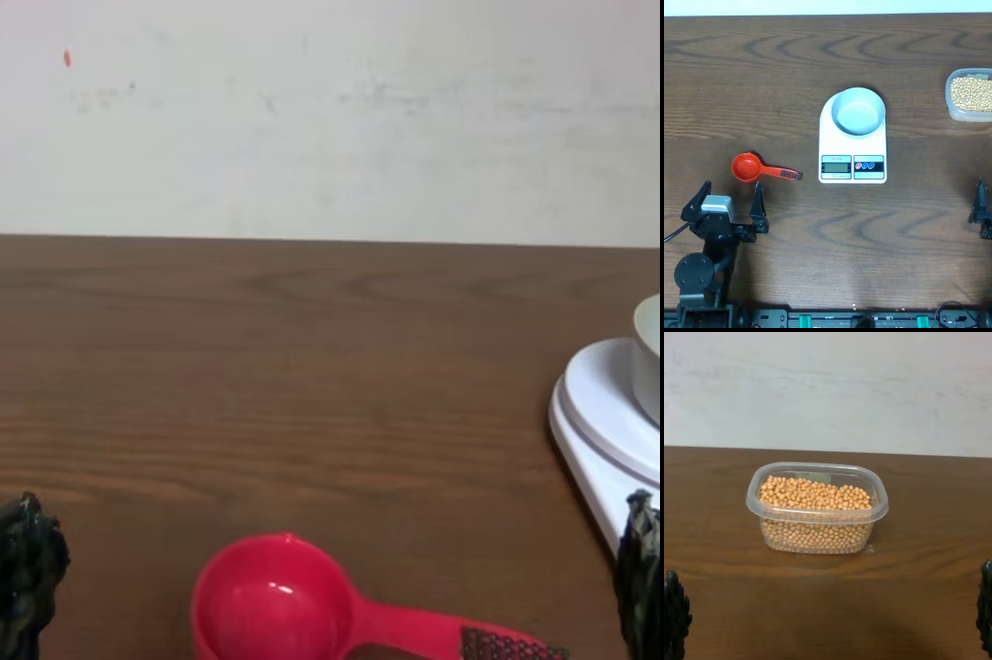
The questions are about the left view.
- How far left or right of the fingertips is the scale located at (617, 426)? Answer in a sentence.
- It's 14.8 centimeters right.
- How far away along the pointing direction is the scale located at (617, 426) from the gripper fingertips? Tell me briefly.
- About 19.7 centimeters along the axis.
